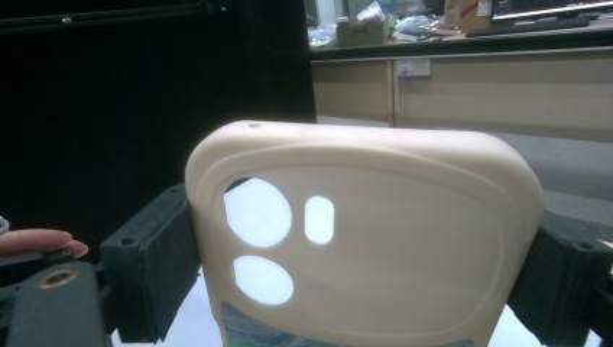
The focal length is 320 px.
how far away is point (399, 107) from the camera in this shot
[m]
around 1.713 m
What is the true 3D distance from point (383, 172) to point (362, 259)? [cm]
around 2.3 cm
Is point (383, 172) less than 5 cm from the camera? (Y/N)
N
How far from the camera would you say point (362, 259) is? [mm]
around 77 mm
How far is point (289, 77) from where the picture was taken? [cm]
around 143.5 cm
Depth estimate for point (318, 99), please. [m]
around 2.054 m
